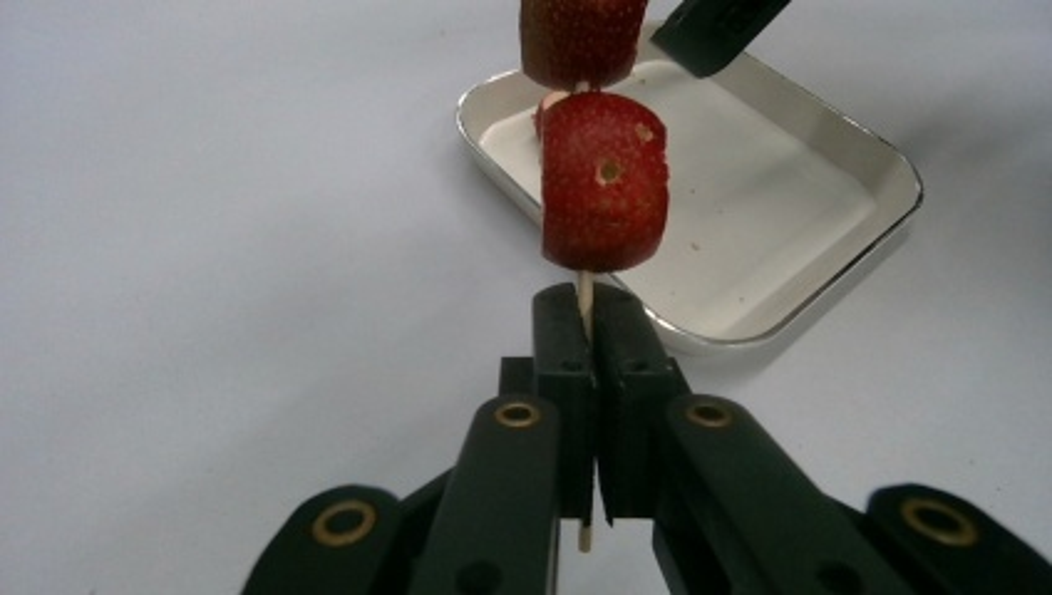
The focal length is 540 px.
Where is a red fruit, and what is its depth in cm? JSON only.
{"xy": [604, 167], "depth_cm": 8.4}
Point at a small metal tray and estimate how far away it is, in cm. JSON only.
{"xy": [795, 189], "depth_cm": 22.9}
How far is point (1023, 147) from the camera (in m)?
0.27
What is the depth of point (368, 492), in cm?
6.2
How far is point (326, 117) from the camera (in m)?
0.23
